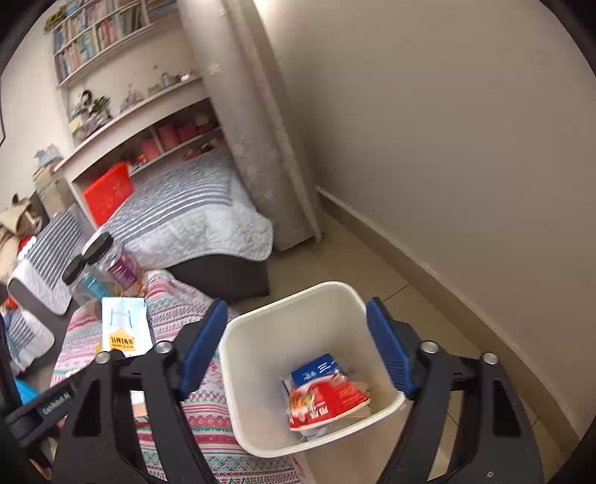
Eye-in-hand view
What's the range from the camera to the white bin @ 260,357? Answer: 394 millimetres
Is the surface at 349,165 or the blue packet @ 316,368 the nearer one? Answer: the blue packet @ 316,368
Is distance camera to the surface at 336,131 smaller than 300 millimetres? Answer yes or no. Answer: no
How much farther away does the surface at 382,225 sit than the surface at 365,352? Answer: 299 millimetres
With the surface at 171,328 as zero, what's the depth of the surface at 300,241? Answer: 433 millimetres
